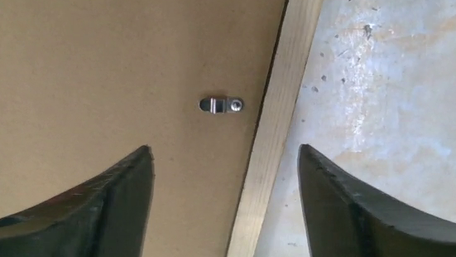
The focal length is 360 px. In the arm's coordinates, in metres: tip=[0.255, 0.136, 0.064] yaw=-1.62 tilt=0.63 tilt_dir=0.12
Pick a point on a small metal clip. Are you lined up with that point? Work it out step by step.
Small metal clip: at (213, 104)
Spot straight below the gripper: (237, 119)
Gap right in the picture ≈ -0.012 m
Gap up in the picture ≈ 0.008 m
Picture right, in the arm's axes = (cos(yaw), sin(yaw)) = (cos(-1.62), sin(-1.62)) = (-0.049, -0.999)
Picture up, in the arm's axes = (-sin(yaw), cos(yaw)) = (0.999, -0.049)
Move = gap right * picture right + gap up * picture up = -0.012 * (-0.049, -0.999) + 0.008 * (0.999, -0.049) = (0.009, 0.012) m
Target = tip + move = (0.255, 0.136) + (0.009, 0.012) = (0.264, 0.148) m
Distance to move = sqrt(0.009^2 + 0.012^2) = 0.015 m
Lined up (within 0.02 m)? 0.015 < 0.02, so yes
